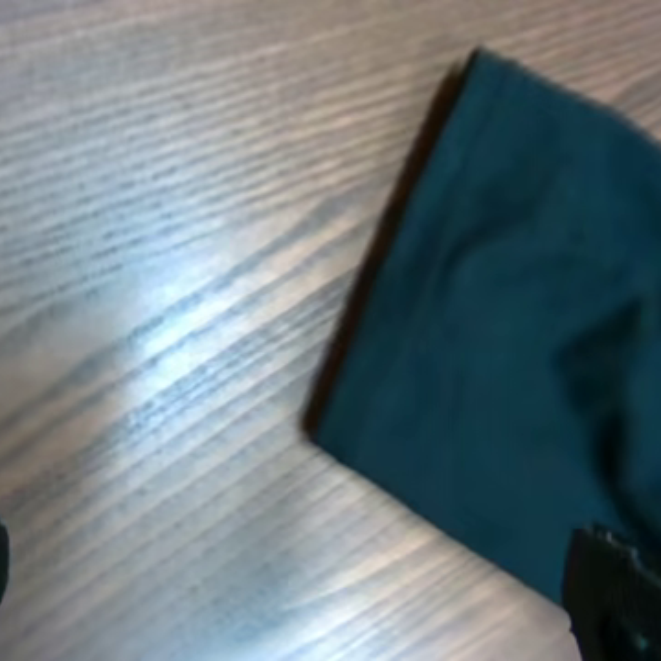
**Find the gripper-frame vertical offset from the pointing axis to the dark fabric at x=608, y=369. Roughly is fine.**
Down: 5 centimeters.

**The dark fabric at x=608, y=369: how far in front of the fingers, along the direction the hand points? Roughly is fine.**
Approximately 14 centimeters.

